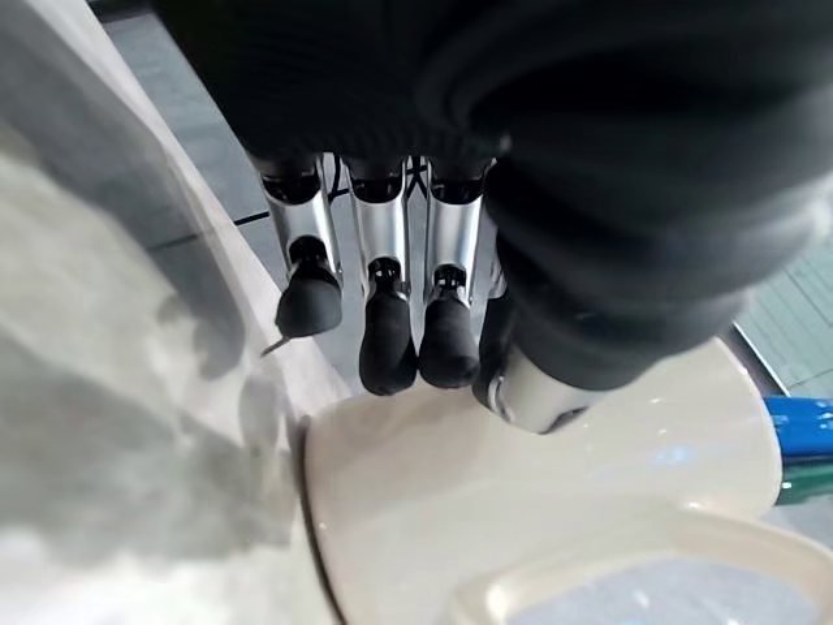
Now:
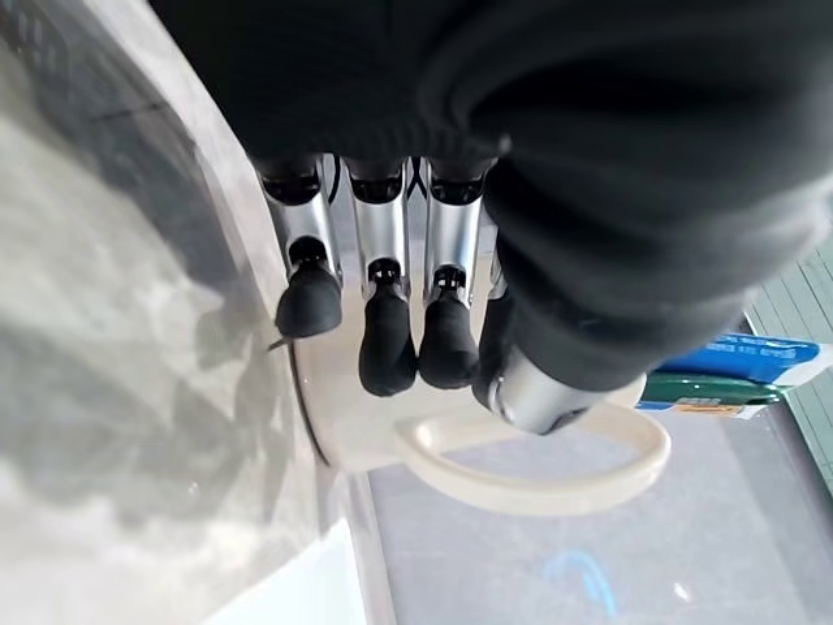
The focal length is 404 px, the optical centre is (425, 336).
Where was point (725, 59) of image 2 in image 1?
on the gripper
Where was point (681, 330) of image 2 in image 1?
on the gripper
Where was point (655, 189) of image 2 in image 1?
on the gripper
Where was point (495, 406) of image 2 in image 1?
on the gripper
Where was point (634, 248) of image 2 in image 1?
on the gripper
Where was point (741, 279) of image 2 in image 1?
on the gripper
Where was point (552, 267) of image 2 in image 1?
on the gripper
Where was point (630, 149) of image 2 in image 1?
on the gripper
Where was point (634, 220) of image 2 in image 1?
on the gripper
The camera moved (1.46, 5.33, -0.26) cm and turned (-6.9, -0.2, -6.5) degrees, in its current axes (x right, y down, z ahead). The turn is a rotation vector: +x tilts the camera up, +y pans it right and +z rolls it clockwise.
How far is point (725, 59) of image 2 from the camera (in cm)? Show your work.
In image 1: it moves with the camera, so can't triangulate
Estimated depth ~ 3.9 cm
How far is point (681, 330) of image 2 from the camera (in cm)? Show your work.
In image 1: it moves with the camera, so can't triangulate
Estimated depth ~ 6.8 cm
